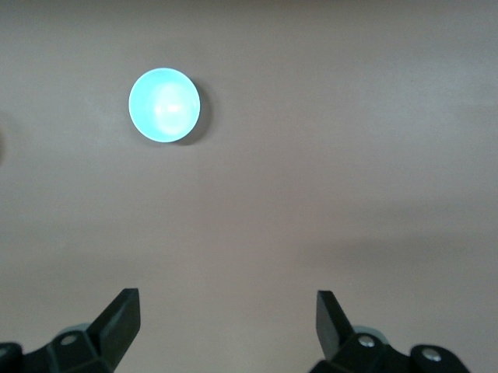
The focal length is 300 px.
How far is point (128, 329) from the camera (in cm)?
13.5
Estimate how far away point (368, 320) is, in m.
0.58
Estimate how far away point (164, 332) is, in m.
0.59
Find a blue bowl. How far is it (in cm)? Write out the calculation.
Pixel: (165, 101)
Edges: (138, 79), (190, 130)
Apparent size = √((190 − 138)² + (130 − 79)²) = 73 px
Actual size ≈ 11.7 cm
Depth = focal length × actual size ÷ apparent size = 300 × 11.7 ÷ 73 = 48.1 cm
